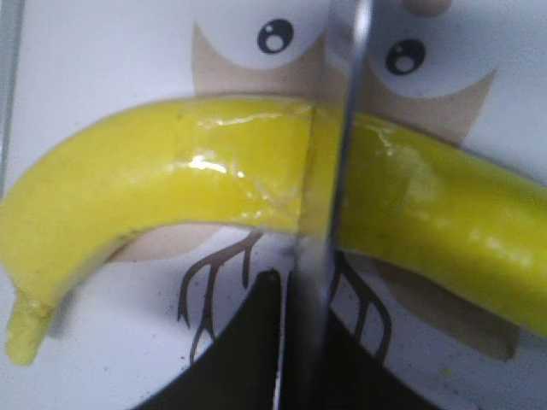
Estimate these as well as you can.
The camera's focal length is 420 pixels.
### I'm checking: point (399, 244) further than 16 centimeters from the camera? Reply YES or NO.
NO

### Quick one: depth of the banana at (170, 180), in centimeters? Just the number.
9.7

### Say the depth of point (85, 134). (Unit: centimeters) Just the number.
10.3

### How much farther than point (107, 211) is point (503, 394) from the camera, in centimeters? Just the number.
2.3

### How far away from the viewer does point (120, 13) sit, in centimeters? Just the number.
12.5

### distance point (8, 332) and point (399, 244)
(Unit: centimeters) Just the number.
12.0

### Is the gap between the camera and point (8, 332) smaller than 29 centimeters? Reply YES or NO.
YES

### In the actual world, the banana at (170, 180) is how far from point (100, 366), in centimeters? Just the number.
8.5

